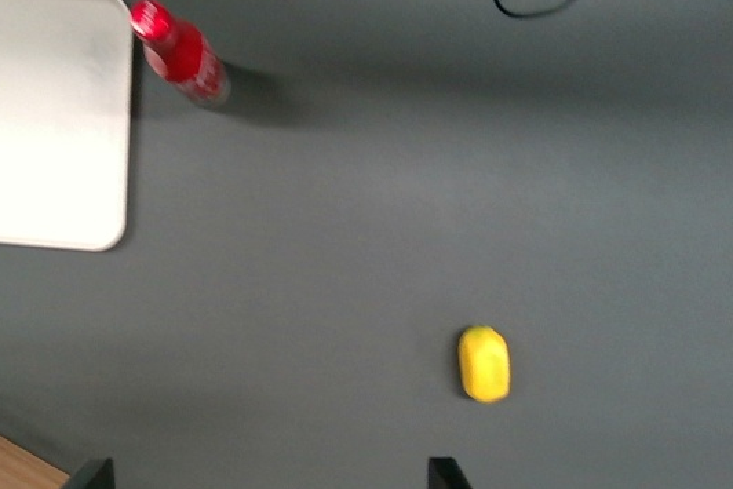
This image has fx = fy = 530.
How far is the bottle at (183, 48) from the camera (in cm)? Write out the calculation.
Physical size ≈ 4.9 cm
Edge pixels: (158, 74), (199, 32)
Apparent size = sqrt((199 - 158)^2 + (74 - 32)^2) = 59 px
Distance from the camera = focal length * physical size / apparent size = 530 * 4.9 / 59 = 44.0 cm
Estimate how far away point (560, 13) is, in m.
0.541
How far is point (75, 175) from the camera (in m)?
0.568
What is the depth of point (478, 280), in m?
0.576
